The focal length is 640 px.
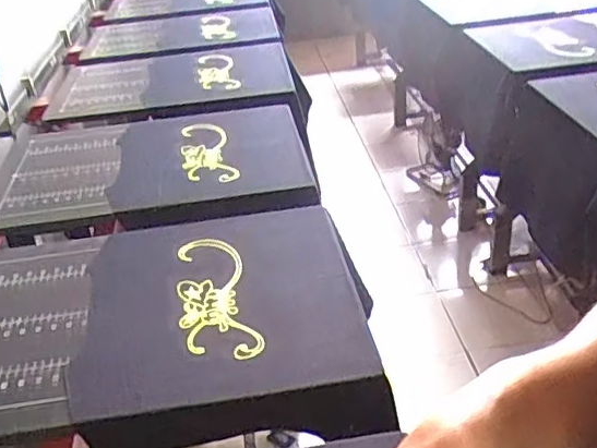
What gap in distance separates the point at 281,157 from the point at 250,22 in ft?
3.206

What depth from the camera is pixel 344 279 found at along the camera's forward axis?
2.939 feet

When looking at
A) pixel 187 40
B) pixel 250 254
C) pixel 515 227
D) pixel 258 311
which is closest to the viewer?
pixel 258 311

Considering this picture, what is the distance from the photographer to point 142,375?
76.1 centimetres

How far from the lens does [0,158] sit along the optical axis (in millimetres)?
1473

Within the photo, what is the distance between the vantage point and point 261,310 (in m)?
0.862

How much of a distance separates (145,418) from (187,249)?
327 millimetres

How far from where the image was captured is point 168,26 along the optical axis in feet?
7.480

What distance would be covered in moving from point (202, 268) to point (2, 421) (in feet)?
1.114

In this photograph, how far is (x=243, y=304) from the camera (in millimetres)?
874

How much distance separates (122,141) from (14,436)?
2.630ft

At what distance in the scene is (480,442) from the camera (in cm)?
32.7

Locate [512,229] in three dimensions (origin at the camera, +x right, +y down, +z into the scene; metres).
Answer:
(0.815, 0.021, 2.470)

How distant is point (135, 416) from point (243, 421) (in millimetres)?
121

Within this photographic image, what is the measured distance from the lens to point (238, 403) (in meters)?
0.718

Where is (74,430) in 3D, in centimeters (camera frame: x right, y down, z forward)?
(-24.9, 22.9, 71.1)

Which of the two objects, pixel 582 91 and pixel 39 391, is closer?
pixel 39 391

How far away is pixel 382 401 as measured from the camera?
29.70 inches

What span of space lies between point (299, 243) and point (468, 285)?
1.807 metres

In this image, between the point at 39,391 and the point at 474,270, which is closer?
the point at 39,391

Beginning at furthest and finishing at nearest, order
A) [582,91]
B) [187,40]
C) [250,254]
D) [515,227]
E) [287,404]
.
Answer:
[515,227]
[187,40]
[582,91]
[250,254]
[287,404]

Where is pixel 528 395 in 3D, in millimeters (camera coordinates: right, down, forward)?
(128, 95, 359)

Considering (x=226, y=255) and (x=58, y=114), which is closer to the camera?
(x=226, y=255)
